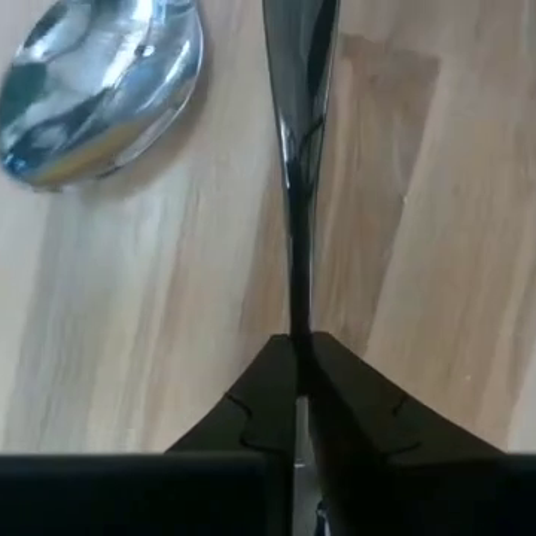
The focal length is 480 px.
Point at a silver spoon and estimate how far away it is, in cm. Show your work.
Location: (103, 72)
Opposite edges: (0, 95), (189, 95)
Size in the image = 189 - 0 = 189 px
Actual size ≈ 4.0 cm
Distance from the camera = focal length * actual size / size in the image = 480 * 4.0 / 189 = 10.2 cm
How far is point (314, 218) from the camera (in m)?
0.117
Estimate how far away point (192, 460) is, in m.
0.035
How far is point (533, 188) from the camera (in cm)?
12.1
